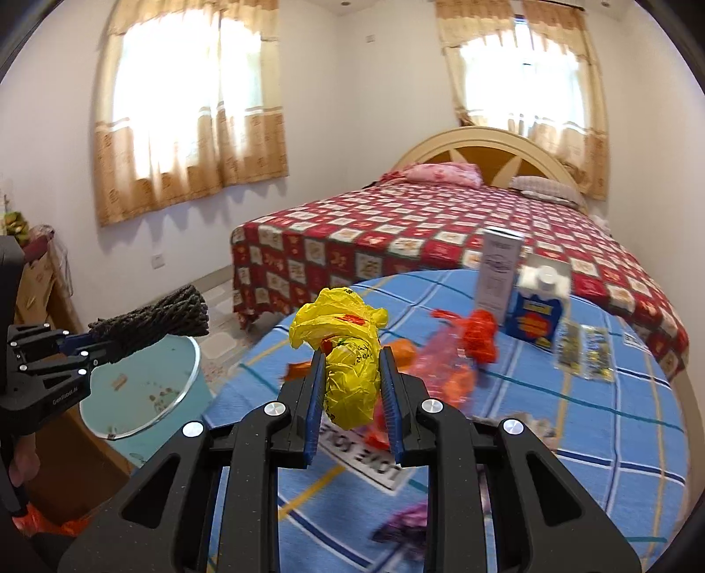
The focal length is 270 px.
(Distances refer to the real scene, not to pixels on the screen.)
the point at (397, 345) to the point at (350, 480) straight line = 154 millimetres.
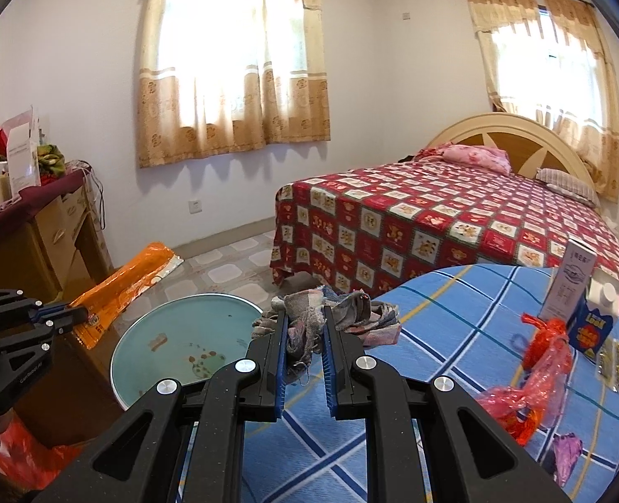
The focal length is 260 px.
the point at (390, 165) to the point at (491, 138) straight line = 1350 millimetres.
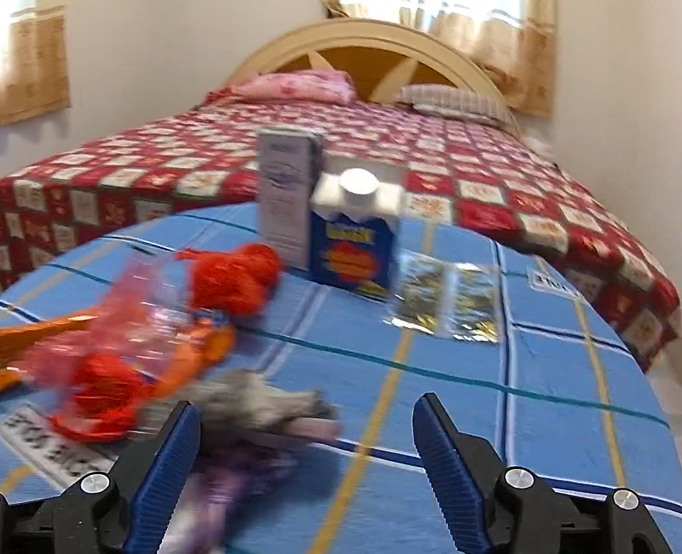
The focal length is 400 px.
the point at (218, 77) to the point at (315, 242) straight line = 2674 millimetres.
